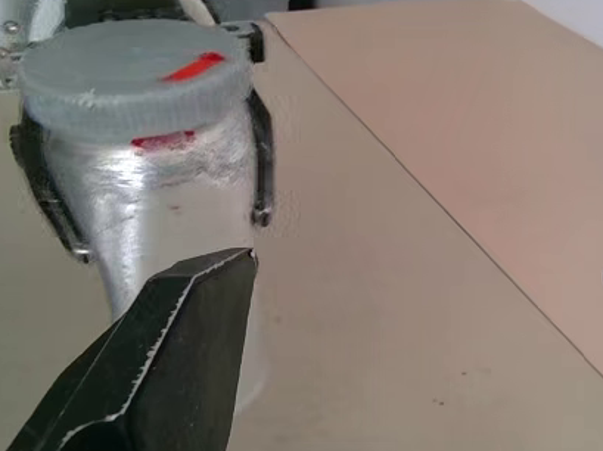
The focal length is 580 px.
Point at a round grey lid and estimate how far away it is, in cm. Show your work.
Location: (108, 81)
Edges: (21, 87), (249, 73)
Size in the image = sqrt((249 - 21)^2 + (87 - 73)^2) = 228 px
Actual size ≈ 4.8 cm
Depth = focal length * actual size / size in the image = 580 * 4.8 / 228 = 12.2 cm
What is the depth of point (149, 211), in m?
0.13
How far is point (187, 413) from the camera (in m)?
0.07
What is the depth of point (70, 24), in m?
0.17
